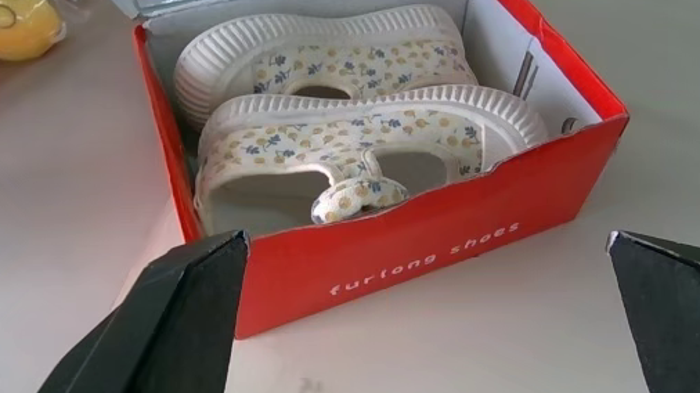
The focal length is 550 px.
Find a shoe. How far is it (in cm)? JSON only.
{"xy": [381, 53], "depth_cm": 27.3}
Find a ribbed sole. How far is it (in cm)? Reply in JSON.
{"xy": [217, 53], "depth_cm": 24.4}
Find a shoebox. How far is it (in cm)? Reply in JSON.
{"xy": [307, 267], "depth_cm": 20.5}
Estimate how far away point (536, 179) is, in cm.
22.7
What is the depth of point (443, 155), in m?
0.23
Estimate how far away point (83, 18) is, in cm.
34.4
